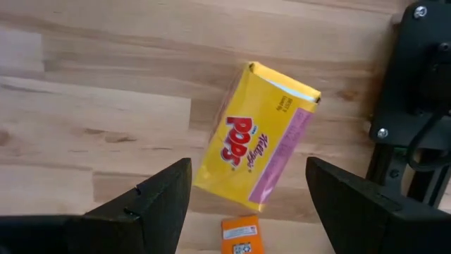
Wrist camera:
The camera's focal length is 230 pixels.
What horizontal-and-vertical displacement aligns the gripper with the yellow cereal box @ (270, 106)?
right 0.8 cm, then up 2.7 cm
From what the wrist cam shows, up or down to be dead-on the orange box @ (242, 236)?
down
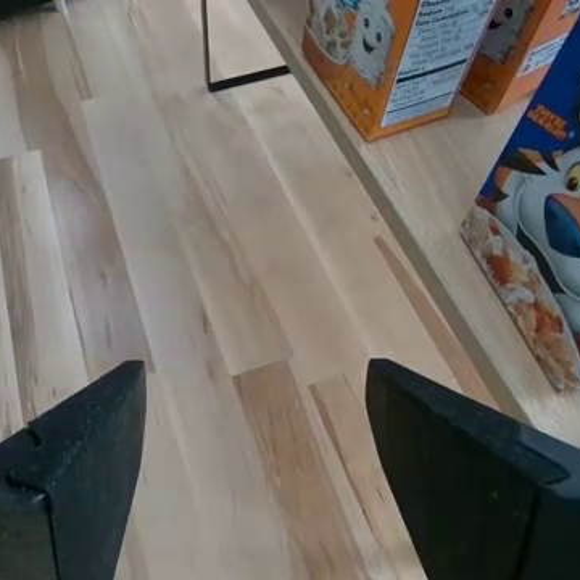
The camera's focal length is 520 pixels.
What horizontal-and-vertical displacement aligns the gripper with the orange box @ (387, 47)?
right 5.6 cm, then up 7.3 cm
